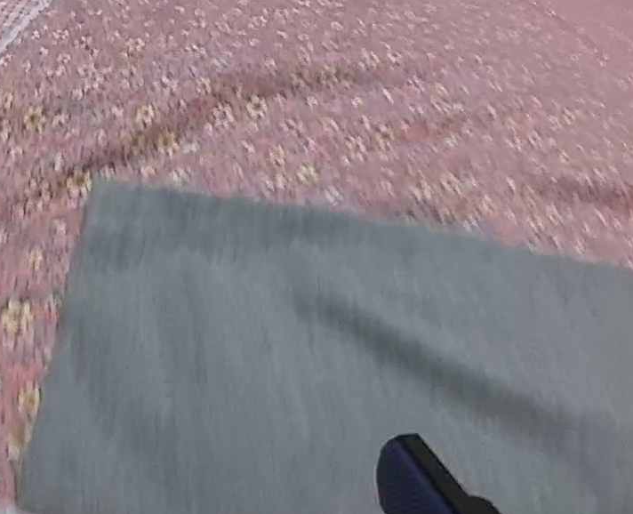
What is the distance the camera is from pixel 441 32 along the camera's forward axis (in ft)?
1.19

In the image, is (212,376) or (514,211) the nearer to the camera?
(212,376)

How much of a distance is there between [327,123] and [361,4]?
0.16 m

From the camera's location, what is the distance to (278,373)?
17.9 cm

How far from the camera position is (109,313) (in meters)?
0.17

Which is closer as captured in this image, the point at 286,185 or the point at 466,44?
the point at 286,185

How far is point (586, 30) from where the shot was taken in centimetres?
48.1

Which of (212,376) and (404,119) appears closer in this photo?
(212,376)

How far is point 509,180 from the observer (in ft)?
0.89

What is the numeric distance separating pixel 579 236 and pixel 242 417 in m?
0.20

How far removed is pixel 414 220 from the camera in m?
0.24

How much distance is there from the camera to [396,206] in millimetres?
240

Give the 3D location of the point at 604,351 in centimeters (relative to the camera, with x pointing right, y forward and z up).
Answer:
(13.6, 22.4, -4.0)

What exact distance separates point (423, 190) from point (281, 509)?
0.15 m

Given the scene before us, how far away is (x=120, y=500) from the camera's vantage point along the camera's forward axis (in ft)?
0.46

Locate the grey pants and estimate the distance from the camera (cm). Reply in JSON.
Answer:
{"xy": [396, 385], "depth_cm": 18.8}

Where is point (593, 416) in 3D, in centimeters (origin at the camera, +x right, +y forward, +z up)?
(12.1, 20.3, -6.2)

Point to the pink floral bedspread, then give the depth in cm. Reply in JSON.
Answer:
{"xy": [264, 28], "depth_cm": 30.6}

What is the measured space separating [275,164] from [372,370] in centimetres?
10.0
